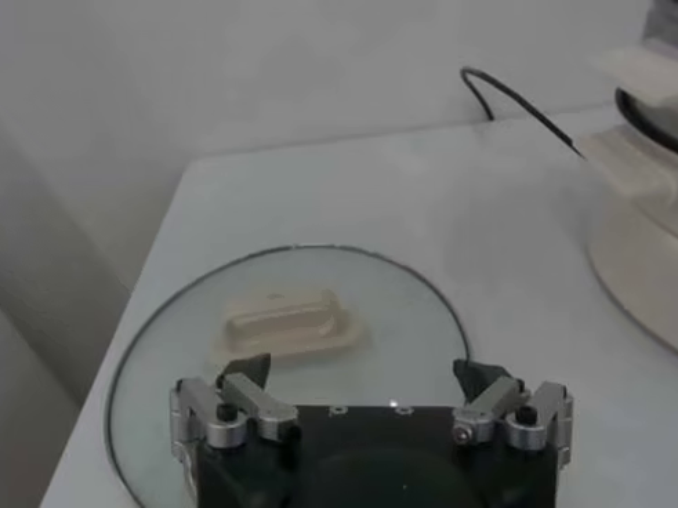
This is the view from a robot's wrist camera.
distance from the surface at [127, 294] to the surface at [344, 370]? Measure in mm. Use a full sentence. The vector from the surface at [127, 294] to the surface at [344, 370] has a length of 550 millimetres.
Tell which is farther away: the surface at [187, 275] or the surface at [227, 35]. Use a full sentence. Looking at the surface at [187, 275] and the surface at [227, 35], the one further back is the surface at [227, 35].
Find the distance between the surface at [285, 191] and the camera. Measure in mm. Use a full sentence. The surface at [285, 191] sits 549 millimetres from the camera.
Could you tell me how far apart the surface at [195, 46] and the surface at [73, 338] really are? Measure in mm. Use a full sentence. The Euclidean distance from the surface at [195, 46] to the surface at [73, 338] measures 555 millimetres.
